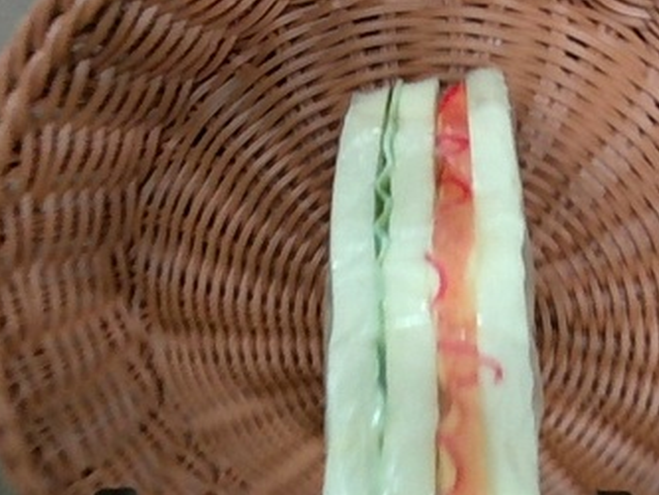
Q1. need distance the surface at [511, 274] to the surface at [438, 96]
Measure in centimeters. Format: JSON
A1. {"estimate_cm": 5.8}

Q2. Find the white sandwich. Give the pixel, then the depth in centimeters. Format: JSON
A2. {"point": [434, 387], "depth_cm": 17.5}

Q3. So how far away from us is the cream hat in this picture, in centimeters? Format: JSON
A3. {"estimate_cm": null}

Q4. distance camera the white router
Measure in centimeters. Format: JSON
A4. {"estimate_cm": null}

